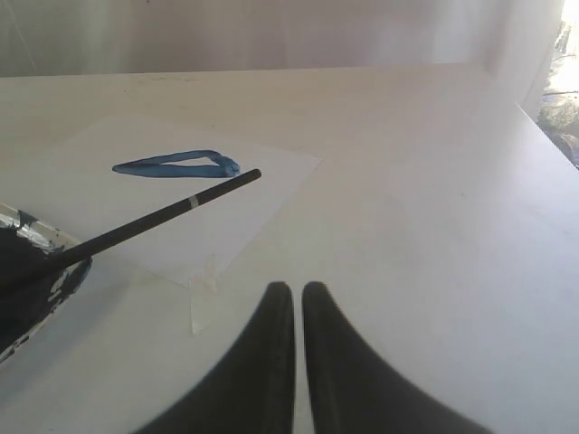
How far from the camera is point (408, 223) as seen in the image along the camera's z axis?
0.389 metres

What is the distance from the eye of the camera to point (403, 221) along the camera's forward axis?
1.283ft

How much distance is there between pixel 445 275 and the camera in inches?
13.34

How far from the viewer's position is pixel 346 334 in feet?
0.293

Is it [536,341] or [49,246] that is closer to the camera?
[536,341]

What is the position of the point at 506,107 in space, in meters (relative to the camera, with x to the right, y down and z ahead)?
(0.274, -0.115, 0.566)

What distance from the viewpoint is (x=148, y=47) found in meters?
0.792

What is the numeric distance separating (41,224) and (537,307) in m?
0.389

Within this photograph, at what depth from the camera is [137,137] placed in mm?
542

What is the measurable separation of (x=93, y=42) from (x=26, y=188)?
17.24 inches

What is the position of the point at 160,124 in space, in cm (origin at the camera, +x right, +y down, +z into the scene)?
(-16.3, -9.4, 56.9)

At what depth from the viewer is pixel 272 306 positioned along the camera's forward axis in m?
0.105

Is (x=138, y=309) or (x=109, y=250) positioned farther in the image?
(x=109, y=250)

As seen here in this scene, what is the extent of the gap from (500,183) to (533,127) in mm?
134

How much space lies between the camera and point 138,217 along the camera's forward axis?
1.355 feet

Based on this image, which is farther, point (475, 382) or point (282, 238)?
point (282, 238)

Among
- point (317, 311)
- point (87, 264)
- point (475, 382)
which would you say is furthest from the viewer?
point (87, 264)

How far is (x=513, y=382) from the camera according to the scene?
26.7 cm

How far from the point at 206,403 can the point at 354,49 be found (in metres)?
0.768

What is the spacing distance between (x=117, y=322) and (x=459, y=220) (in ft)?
0.943

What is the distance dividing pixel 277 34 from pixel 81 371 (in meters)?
0.625

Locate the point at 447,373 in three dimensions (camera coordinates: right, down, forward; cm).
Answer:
(9.6, 10.7, 27.3)

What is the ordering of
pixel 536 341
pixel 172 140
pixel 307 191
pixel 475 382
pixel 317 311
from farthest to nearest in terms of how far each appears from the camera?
pixel 172 140 > pixel 307 191 > pixel 536 341 > pixel 475 382 > pixel 317 311
